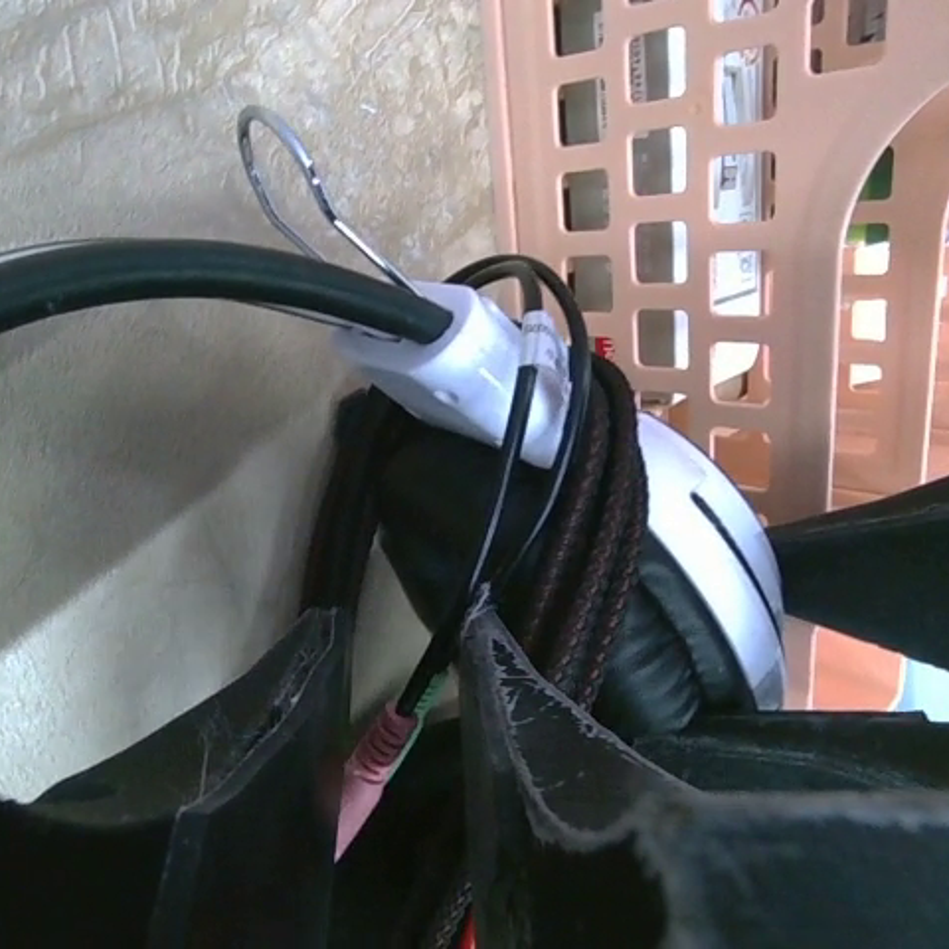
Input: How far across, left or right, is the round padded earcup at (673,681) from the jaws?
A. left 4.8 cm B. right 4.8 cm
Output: B. right 4.8 cm
